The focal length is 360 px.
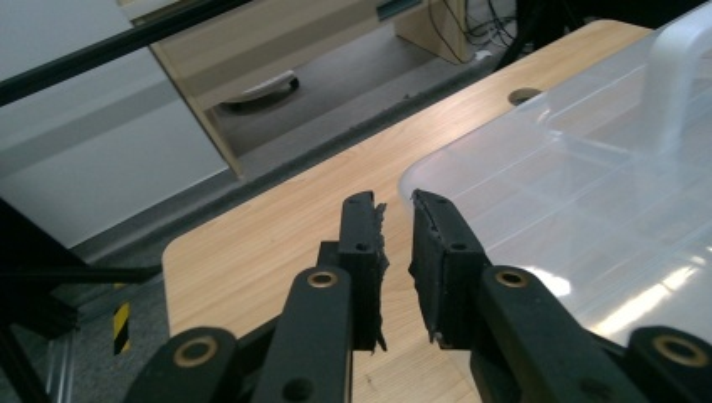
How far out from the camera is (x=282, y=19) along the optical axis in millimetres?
1282

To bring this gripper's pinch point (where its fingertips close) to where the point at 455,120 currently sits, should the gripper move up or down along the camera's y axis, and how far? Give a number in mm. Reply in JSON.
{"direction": "up", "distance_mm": 122}

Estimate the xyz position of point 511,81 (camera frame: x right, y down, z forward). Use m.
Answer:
(0.240, -0.183, 0.557)

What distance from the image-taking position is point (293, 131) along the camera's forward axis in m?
1.677

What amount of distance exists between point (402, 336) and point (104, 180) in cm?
135.8

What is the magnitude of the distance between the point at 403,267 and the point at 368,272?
0.314 metres

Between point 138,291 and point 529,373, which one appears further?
point 138,291

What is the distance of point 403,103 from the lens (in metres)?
1.619

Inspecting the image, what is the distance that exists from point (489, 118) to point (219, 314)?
43.0cm

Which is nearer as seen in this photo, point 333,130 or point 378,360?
point 378,360

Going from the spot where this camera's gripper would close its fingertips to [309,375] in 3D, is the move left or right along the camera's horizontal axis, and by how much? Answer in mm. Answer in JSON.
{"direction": "left", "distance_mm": 17}

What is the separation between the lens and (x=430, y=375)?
0.307m

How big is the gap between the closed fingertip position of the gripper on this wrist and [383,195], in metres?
0.347

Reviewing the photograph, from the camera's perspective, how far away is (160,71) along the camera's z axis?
1.175m

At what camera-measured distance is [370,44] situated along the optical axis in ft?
6.840

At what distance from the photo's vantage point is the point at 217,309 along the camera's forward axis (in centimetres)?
40.3

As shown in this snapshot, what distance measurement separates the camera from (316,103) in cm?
179.3

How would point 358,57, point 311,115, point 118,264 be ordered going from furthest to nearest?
point 358,57 → point 311,115 → point 118,264

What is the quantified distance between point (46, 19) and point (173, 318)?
1053mm

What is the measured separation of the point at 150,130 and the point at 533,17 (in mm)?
1411

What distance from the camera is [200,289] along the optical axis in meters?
0.426

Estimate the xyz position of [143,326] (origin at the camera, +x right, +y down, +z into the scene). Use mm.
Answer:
(-665, 397, 1133)

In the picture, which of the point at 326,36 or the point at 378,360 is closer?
the point at 378,360

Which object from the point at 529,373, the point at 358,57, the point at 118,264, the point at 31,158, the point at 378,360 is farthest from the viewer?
the point at 358,57

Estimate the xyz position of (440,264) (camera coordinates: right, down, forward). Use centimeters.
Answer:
(1.9, 1.4, 7.9)

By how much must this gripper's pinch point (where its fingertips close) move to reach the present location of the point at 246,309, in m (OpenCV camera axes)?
(-0.129, 0.113, 0.282)

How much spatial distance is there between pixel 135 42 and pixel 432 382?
37.89 inches
